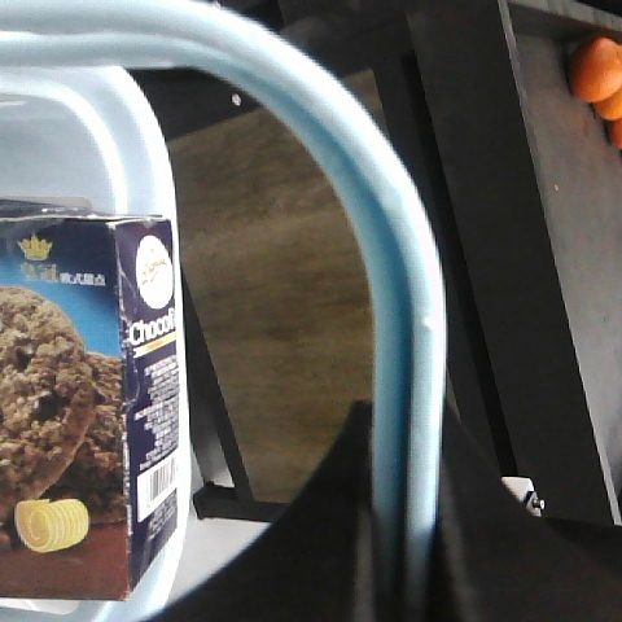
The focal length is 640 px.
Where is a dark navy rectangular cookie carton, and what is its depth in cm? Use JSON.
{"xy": [87, 279], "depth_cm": 19.6}
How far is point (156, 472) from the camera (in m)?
0.220
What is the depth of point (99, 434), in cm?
20.2
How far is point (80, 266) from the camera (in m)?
0.195
